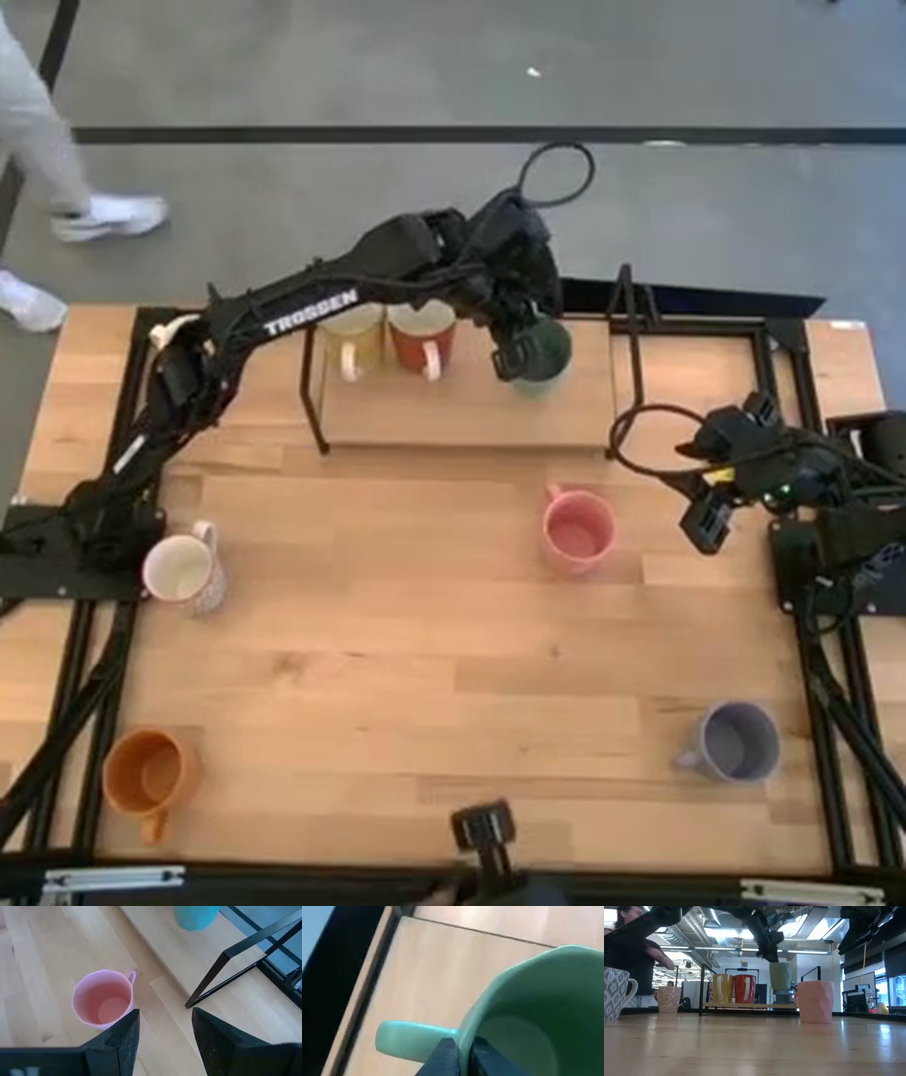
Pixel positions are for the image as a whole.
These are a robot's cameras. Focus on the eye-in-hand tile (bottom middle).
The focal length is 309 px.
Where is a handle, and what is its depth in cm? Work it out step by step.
Pixel: (406, 1040)
Endpoints: (412, 1060), (418, 1022)
Span in pixels = sqrt((418 - 412)**2 + (1060 - 1022)**2) = 38 px
True span ~ 1.4 cm
Depth = focal length * true span / span in pixels = 309 * 1.4 / 38 = 11.4 cm
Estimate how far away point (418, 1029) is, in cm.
11.1
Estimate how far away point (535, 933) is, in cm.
33.0
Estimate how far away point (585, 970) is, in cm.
11.8
